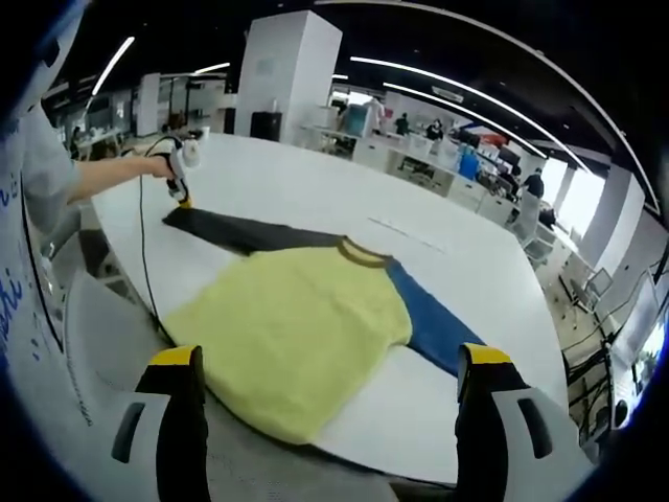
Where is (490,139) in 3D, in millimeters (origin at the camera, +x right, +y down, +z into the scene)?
(4573, -3204, 4476)

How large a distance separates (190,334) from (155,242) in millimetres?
281

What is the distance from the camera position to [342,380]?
0.840ft

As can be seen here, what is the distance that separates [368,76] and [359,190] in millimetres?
6506

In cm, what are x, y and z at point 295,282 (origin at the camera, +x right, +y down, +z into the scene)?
(-6.3, 5.6, 39.2)

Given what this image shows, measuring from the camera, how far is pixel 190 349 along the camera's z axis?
0.089m

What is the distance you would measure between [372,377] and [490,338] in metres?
0.291

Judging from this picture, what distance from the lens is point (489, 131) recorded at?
4387 millimetres

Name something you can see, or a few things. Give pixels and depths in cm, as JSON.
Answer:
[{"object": "shirt", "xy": [299, 329], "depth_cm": 31.6}, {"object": "table", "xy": [313, 187], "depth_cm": 77.6}]

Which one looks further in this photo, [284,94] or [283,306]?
[284,94]

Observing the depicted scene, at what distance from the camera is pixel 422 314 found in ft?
1.259

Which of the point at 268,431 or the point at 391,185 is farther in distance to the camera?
the point at 391,185

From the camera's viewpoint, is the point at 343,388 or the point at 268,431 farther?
the point at 343,388

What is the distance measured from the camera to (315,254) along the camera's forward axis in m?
0.465

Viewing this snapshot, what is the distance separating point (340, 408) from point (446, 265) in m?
0.462

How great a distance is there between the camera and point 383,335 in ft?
1.067

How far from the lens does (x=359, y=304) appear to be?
0.377m

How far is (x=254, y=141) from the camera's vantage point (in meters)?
1.320
